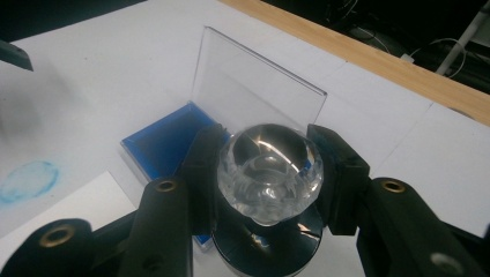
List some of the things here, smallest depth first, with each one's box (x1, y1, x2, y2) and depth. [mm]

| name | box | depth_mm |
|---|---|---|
| white paper | [0, 172, 135, 268] | 219 |
| blue ink pad | [121, 102, 216, 250] | 239 |

